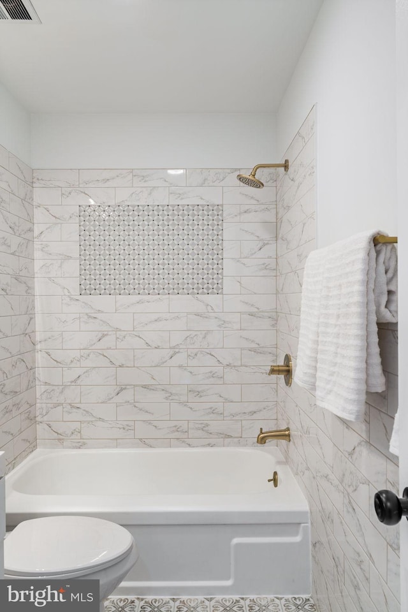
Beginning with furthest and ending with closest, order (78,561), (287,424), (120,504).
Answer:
(287,424) → (120,504) → (78,561)

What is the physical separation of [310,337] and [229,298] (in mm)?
1534

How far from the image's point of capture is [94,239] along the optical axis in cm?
304

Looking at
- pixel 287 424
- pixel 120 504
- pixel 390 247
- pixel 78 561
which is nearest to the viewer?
pixel 390 247

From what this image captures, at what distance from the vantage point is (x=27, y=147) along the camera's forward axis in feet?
9.72

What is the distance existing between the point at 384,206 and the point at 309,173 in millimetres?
921

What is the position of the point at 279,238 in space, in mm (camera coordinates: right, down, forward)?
(504, -449, 2934)

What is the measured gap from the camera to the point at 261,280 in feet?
10.0

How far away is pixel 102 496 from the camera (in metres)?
2.28

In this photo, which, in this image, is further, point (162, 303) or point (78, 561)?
point (162, 303)

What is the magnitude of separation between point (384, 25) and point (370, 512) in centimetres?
142

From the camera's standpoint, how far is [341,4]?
161 cm

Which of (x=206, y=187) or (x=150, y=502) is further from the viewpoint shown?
(x=206, y=187)

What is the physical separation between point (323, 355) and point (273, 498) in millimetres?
1172

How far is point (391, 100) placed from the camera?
3.87 feet

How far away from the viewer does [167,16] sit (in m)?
1.94

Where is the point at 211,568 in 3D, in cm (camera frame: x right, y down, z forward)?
(4, 130, 217)

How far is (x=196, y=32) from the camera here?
208cm

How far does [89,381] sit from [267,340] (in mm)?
1266

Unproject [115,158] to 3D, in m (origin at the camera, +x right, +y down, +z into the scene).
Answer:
(-0.61, -1.01, 3.02)

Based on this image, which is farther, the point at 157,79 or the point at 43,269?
the point at 43,269

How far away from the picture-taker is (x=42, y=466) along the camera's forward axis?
2.86 meters

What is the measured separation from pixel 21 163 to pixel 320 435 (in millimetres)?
2429
